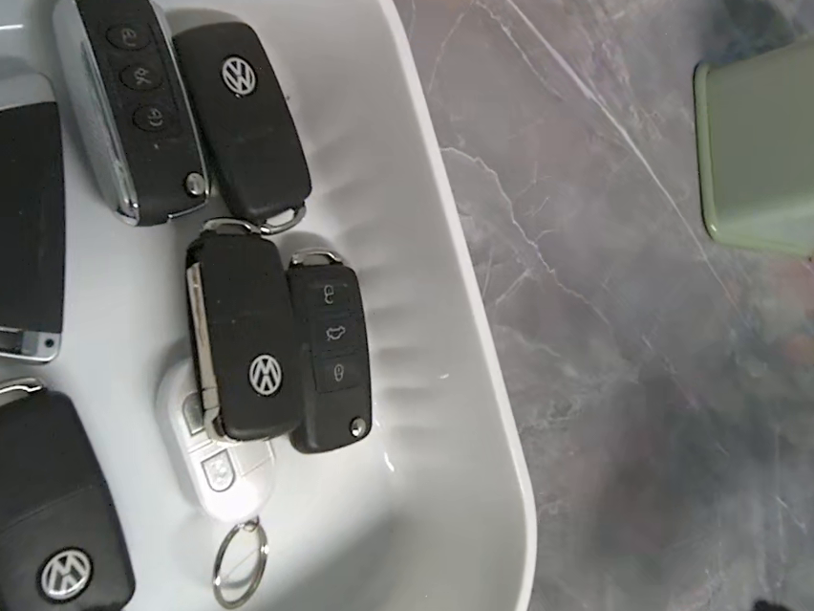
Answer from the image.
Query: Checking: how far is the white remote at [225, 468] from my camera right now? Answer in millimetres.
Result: about 211 mm
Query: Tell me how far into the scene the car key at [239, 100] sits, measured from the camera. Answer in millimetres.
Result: about 220 mm
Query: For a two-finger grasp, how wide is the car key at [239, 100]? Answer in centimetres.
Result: about 3.1 cm
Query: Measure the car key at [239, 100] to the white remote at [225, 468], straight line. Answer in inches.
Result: about 4.6 in
